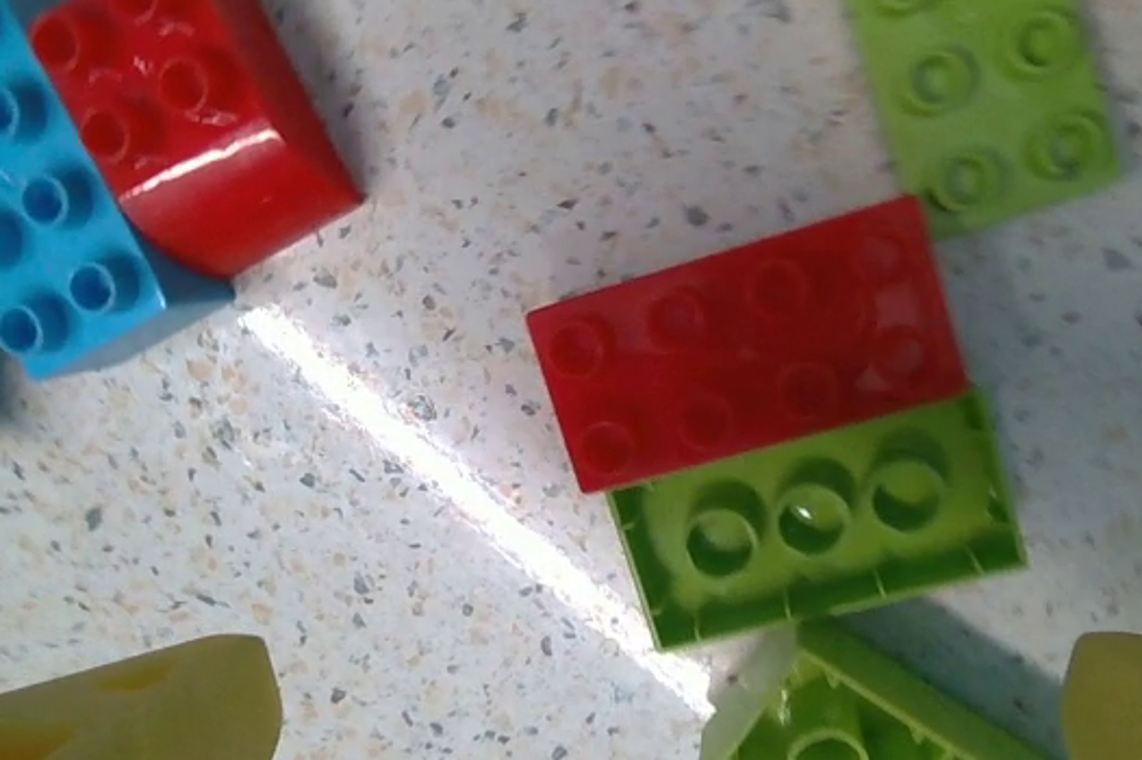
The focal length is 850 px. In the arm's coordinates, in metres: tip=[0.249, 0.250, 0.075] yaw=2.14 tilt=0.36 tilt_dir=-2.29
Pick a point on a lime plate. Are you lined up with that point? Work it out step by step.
Lime plate: pixel (956, 27)
Spot straight below the gripper: (698, 526)
Error right in the image: about 0.040 m
Error up in the image: about 0.080 m
Image right, in the arm's axes = (cos(yaw), sin(yaw)) = (cos(2.14), sin(2.14)) = (-0.539, 0.842)
Image up, in the arm's axes = (-sin(yaw), cos(yaw)) = (-0.842, -0.539)
Move = error right * image right + error up * image up = 0.040 * (-0.539, 0.842) + 0.080 * (-0.842, -0.539) = (-0.089, -0.009) m
New position = tip + move = (0.249, 0.250) + (-0.089, -0.009) = (0.160, 0.241) m
Distance to move = sqrt((-0.089)^2 + (-0.009)^2) = 0.089 m
Lined up (within 0.02 m)? 0.089 >= 0.02, so no
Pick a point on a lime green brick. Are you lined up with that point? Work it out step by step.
Lime green brick: pixel (815, 515)
Spot straight below the gripper: (698, 526)
Error right in the image: about 0.020 m
Error up in the image: about 0.001 m
Image right, in the arm's axes = (cos(yaw), sin(yaw)) = (cos(2.14), sin(2.14)) = (-0.539, 0.842)
Image up, in the arm's axes = (-sin(yaw), cos(yaw)) = (-0.842, -0.539)
Move = error right * image right + error up * image up = 0.020 * (-0.539, 0.842) + 0.001 * (-0.842, -0.539) = (-0.012, 0.016) m
New position = tip + move = (0.249, 0.250) + (-0.012, 0.016) = (0.237, 0.266) m
Distance to move = sqrt((-0.012)^2 + 0.016^2) = 0.02000 m
Lined up (within 0.02 m)? 0.02000 >= 0.02, so no
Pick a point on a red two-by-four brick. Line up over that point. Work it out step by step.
Red two-by-four brick: pixel (750, 342)
Spot straight below the gripper: (698, 526)
Error right in the image: about 0.009 m
Error up in the image: about 0.032 m
Image right, in the arm's axes = (cos(yaw), sin(yaw)) = (cos(2.14), sin(2.14)) = (-0.539, 0.842)
Image up, in the arm's axes = (-sin(yaw), cos(yaw)) = (-0.842, -0.539)
Move = error right * image right + error up * image up = 0.009 * (-0.539, 0.842) + 0.032 * (-0.842, -0.539) = (-0.032, -0.010) m
New position = tip + move = (0.249, 0.250) + (-0.032, -0.010) = (0.217, 0.240) m
Distance to move = sqrt((-0.032)^2 + (-0.010)^2) = 0.034 m
Lined up to begin with (within 0.02 m)? 0.034 >= 0.02, so no
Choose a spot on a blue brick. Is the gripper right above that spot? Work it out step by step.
Blue brick: pixel (33, 179)
Spot straight below the gripper: (698, 526)
Error right in the image: about -0.108 m
Error up in the image: about 0.061 m
Image right, in the arm's axes = (cos(yaw), sin(yaw)) = (cos(2.14), sin(2.14)) = (-0.539, 0.842)
Image up, in the arm's axes = (-sin(yaw), cos(yaw)) = (-0.842, -0.539)
Move = error right * image right + error up * image up = -0.108 * (-0.539, 0.842) + 0.061 * (-0.842, -0.539) = (0.007, -0.124) m
New position = tip + move = (0.249, 0.250) + (0.007, -0.124) = (0.256, 0.126) m
Distance to move = sqrt(0.007^2 + (-0.124)^2) = 0.124 m
Lined up (within 0.02 m)? 0.124 >= 0.02, so no
